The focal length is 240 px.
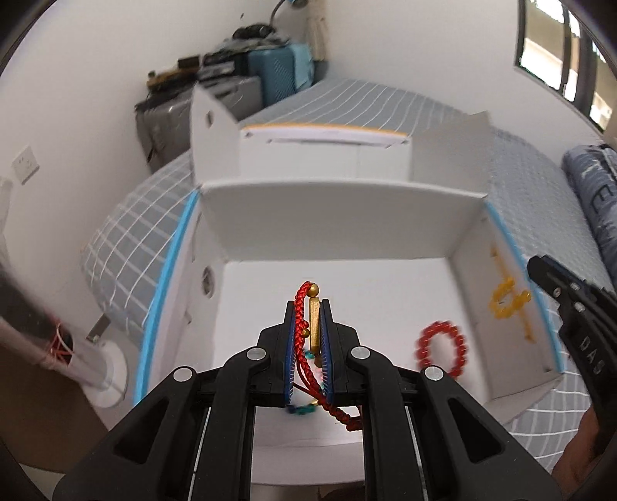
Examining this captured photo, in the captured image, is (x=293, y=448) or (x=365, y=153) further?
(x=365, y=153)

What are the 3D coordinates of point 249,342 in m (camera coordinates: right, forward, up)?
(-0.062, 0.236, -0.096)

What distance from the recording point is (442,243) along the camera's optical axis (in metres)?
0.289

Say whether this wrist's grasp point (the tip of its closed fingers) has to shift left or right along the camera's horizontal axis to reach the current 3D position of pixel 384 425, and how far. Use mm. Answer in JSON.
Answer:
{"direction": "right", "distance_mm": 19}

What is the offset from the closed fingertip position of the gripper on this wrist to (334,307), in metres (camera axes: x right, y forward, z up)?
(0.032, 0.136, -0.028)

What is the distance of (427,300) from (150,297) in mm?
363

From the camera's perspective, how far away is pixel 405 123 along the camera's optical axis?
726mm

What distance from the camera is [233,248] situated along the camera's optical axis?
281 millimetres

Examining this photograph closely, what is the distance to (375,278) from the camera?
0.962ft

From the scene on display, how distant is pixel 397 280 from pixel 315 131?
304mm

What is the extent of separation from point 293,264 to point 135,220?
11.77 inches

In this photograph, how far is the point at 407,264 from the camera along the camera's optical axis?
30.7 cm

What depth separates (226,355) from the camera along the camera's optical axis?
0.224m

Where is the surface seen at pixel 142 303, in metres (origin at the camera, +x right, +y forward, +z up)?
(-0.222, 0.258, -0.069)

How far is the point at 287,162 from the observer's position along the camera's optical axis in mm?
418

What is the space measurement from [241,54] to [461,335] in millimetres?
1104

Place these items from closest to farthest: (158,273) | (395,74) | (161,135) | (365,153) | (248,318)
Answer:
(248,318) → (158,273) → (365,153) → (161,135) → (395,74)

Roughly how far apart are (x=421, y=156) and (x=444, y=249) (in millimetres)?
203

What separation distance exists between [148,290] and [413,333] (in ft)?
1.128

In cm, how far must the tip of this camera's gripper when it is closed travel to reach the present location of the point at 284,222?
14.2

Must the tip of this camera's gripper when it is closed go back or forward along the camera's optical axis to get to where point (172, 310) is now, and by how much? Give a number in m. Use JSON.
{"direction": "forward", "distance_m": 0.019}

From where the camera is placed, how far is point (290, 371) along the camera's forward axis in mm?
70

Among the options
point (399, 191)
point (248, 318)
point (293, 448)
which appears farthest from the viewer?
point (248, 318)

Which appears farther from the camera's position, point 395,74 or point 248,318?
point 395,74

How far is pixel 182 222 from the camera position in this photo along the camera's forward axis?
18.0 cm

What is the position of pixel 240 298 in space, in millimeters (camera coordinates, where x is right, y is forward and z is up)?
(-79, 270, -53)

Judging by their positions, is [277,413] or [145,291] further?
[145,291]
